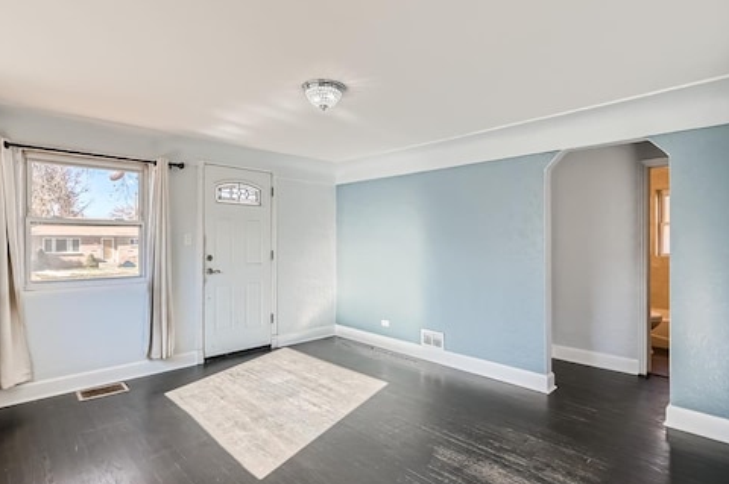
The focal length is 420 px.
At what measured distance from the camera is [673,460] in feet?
8.47

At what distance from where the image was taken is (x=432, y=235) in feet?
15.2

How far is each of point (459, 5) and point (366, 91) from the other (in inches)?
43.8

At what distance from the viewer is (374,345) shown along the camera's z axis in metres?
5.21

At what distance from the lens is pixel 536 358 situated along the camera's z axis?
12.4 ft

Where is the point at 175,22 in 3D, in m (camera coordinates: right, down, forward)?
(-0.88, -1.03, 1.96)

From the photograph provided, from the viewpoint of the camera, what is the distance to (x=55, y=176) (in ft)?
11.6

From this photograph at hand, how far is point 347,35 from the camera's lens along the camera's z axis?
2.07m

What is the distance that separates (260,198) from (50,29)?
303 centimetres

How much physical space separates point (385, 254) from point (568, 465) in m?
3.04

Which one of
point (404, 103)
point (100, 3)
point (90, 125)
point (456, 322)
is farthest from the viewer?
point (456, 322)

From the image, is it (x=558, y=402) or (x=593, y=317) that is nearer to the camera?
(x=558, y=402)

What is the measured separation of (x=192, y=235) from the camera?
438cm

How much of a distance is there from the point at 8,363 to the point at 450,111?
3923 millimetres

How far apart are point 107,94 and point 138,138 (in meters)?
1.10

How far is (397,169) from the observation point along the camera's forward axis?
498 cm

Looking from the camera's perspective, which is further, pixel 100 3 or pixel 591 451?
pixel 591 451

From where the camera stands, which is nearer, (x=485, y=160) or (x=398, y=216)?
(x=485, y=160)

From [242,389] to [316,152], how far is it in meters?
2.66

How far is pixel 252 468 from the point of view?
2.45m

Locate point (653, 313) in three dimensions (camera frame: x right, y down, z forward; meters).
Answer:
(3.68, 0.91, 5.41)

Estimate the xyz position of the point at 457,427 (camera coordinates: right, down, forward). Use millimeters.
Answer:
(671, 1334, 3024)

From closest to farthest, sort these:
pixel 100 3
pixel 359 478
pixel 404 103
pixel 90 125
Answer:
pixel 100 3 < pixel 359 478 < pixel 404 103 < pixel 90 125
